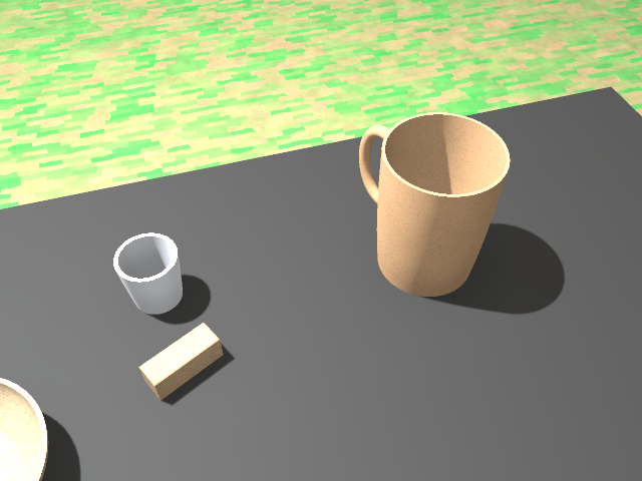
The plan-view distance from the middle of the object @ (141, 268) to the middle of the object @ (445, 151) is 22.8 centimeters.
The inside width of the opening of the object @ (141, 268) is 4.2 centimeters.
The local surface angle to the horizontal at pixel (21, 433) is 43 deg.
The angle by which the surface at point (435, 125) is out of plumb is 0 deg.
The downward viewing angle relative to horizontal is 49 deg.
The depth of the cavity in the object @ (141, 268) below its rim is 4.5 centimeters.
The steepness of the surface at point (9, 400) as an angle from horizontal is 58 deg.
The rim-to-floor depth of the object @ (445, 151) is 11.6 centimeters.
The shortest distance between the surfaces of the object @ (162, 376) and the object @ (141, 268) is 4.0 centimeters.
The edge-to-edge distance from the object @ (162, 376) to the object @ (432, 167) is 14.8 centimeters.
